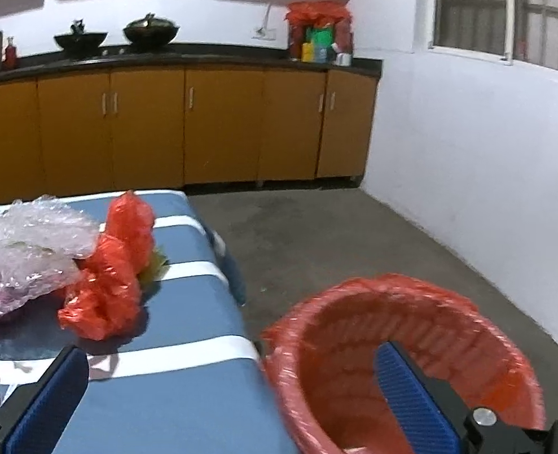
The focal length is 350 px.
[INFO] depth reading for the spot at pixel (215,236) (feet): 2.4
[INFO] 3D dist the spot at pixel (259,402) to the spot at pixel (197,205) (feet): 5.4
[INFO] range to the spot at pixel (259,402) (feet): 0.8
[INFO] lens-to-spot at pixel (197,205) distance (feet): 5.9
